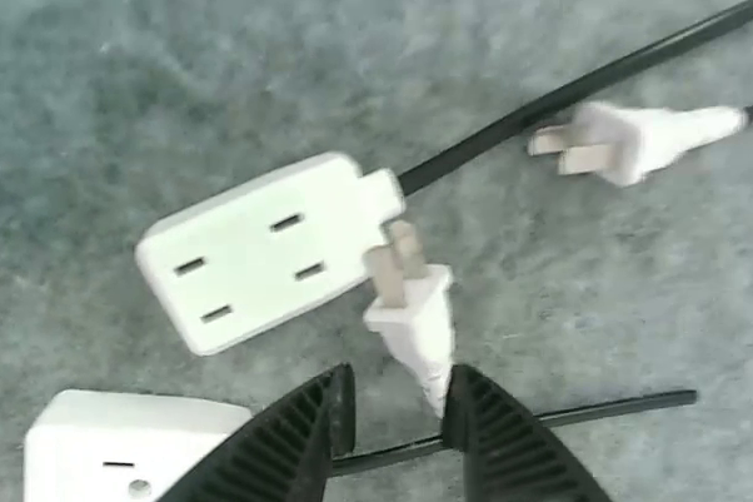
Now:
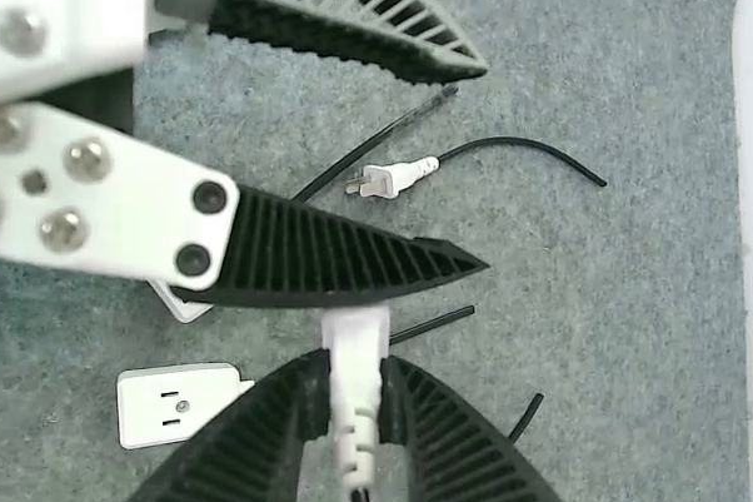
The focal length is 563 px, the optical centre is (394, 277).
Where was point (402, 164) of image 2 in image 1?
[661, 112]
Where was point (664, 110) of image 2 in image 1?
out of view
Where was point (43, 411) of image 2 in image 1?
out of view
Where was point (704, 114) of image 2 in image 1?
out of view
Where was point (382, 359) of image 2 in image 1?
moved
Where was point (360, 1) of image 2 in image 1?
moved
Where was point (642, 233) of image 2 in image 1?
out of view
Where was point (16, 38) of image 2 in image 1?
out of view
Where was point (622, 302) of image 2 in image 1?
out of view
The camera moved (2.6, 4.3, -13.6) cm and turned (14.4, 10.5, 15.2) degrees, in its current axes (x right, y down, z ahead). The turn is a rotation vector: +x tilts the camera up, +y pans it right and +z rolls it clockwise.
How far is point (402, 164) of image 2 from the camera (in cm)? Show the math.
Match in image 1: (661, 112)
Lens distortion: small
Corrected for the turn = (661, 112) rotated by (-14.4, -10.5, -15.2) degrees = (506, 218)
Parallax in x = 506 - 402 = 104 px
Pixels from centre = 506 - 394 = 112 px
Depth = (focal length * move right - pixels from centre * move ahead) / parallax = (563 * 2.6 - 112 * (-13.6)) / 104 = (1463.8 - (-1523.2)) / 104 = 2987 / 104 = 28.7 cm
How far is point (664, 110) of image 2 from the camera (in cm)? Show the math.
Match in image 1: out of view, so can't triangulate
Estimated depth ≈ 37.6 cm
